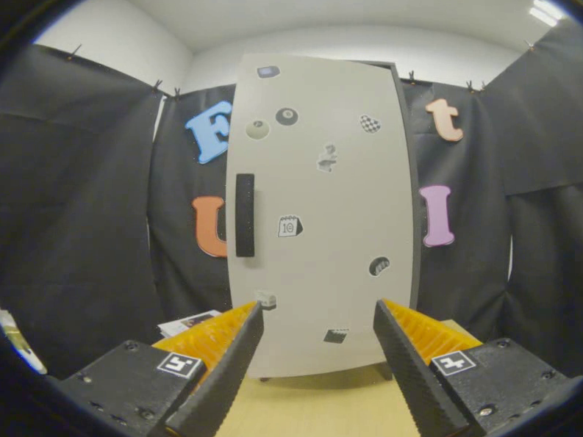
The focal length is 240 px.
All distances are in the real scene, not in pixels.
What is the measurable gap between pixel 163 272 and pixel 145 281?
125 millimetres

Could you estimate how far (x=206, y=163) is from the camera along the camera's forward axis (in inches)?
43.39

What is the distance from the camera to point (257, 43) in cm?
137.2

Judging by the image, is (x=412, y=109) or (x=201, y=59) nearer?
(x=412, y=109)

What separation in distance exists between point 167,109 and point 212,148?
0.48 meters

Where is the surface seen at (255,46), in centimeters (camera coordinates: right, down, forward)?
(-33.2, -156.1, 137.5)

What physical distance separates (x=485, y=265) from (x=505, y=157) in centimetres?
61.5

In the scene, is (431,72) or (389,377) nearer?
(389,377)

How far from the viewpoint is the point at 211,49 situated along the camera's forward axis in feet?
4.84

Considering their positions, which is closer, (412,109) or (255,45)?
(412,109)

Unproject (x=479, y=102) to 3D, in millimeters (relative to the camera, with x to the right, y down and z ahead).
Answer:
(1011, -727, 814)

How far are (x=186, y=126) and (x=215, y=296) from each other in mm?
1033

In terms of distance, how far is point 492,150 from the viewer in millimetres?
803

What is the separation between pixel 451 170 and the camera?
87.8cm

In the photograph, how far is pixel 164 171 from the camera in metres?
1.08

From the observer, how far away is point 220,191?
108.1 centimetres

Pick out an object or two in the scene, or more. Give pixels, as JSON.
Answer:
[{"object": "light wooden tabletop", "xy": [305, 415]}, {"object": "shoe cabinet", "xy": [323, 216]}, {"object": "black handle", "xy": [244, 214]}]

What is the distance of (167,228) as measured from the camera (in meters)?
1.07
